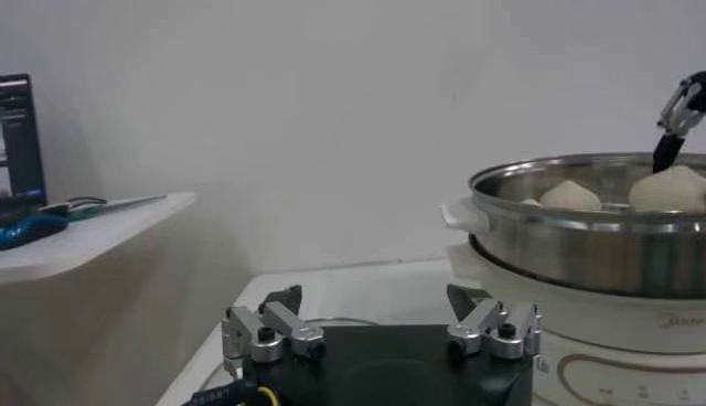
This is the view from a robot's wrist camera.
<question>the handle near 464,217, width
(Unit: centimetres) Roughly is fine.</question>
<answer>4</answer>
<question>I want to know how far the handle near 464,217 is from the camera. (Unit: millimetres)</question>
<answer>397</answer>
